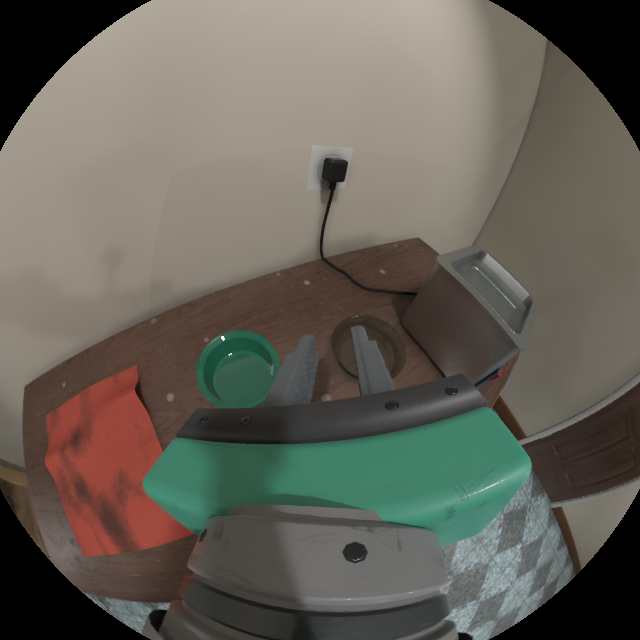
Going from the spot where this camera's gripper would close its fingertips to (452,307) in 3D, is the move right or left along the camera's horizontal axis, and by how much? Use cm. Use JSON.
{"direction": "right", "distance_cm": 15.7}

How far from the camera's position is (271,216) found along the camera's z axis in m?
0.31

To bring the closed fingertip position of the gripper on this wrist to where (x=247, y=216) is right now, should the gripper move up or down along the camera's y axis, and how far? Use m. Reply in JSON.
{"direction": "up", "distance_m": 0.176}

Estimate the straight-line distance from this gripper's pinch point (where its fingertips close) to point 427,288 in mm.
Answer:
171

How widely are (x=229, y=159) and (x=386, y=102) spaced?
0.903 feet

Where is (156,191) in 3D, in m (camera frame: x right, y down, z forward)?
(-0.202, -0.159, 0.182)

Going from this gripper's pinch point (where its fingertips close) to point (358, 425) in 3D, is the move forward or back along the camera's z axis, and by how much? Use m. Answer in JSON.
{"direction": "back", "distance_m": 0.126}

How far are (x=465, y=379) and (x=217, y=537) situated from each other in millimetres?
83

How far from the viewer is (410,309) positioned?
1.029 feet

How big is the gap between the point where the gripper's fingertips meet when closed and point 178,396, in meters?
0.21

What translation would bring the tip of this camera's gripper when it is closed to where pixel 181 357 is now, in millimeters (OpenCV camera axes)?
(-206, 32, 75)

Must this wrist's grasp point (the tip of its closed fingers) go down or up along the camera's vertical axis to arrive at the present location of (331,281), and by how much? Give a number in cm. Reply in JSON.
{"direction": "up", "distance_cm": 8.9}

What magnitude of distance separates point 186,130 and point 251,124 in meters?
0.08

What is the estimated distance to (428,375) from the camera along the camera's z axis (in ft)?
0.96

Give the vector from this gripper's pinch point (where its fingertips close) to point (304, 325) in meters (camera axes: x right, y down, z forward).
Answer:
(-0.035, -0.012, 0.137)

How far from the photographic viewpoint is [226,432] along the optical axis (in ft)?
0.21

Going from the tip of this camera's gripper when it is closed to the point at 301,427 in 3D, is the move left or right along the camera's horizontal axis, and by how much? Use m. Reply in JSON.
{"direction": "left", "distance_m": 0.018}

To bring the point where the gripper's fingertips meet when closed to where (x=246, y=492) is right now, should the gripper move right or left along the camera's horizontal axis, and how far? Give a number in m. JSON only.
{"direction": "left", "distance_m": 0.030}

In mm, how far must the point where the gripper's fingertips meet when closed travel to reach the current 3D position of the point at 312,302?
175

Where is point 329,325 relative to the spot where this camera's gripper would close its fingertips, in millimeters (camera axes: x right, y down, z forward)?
(2, -12, 142)
